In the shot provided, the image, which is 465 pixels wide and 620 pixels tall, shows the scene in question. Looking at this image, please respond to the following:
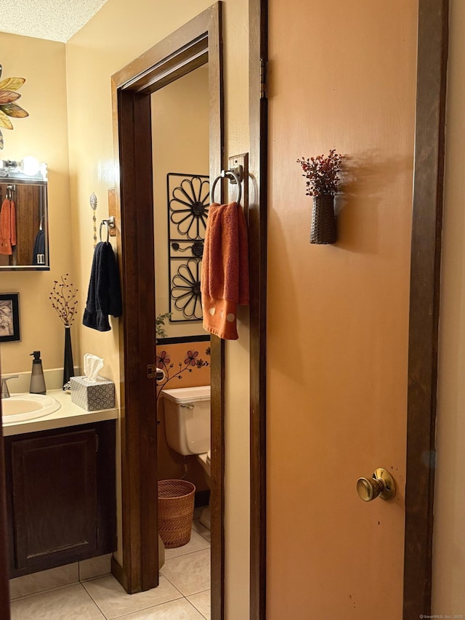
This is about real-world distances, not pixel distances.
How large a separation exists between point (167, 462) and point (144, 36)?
2.31 meters

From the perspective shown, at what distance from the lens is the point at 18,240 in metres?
2.87

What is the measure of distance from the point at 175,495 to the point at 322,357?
2.11 meters

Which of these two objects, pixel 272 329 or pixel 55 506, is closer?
pixel 272 329

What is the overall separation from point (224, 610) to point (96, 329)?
1.32m

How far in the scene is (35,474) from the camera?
260cm

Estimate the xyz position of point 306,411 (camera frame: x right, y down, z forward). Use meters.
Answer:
(0.19, 0.26, 1.51)

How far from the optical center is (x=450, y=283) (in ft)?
3.68

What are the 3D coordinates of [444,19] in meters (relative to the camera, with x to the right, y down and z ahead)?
(0.39, -0.53, 1.09)

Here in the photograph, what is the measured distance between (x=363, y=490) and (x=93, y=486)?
178cm

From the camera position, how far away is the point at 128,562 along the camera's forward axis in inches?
107

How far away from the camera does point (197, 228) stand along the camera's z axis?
3.48 meters

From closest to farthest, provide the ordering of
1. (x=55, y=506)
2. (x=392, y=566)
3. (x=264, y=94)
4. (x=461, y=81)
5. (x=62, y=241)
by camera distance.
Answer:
(x=461, y=81), (x=392, y=566), (x=264, y=94), (x=55, y=506), (x=62, y=241)

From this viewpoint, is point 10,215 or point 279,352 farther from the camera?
point 10,215

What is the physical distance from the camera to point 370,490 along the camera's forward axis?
127 centimetres

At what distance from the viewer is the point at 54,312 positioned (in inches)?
123

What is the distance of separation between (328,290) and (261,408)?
44 centimetres

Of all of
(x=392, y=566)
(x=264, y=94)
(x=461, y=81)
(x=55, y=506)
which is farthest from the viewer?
(x=55, y=506)

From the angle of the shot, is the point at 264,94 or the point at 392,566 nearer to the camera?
the point at 392,566

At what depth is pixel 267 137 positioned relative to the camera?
5.31 feet

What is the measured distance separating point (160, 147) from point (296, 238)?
2.03 metres

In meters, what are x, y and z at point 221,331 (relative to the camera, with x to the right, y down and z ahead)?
(-0.03, 0.06, 1.69)

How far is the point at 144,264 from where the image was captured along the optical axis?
8.61ft
